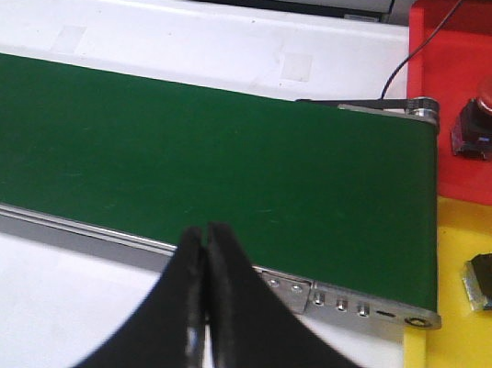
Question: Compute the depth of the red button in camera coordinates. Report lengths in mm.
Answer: Approximately 365 millimetres.

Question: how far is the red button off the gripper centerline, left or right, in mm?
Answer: 223 millimetres to the right.

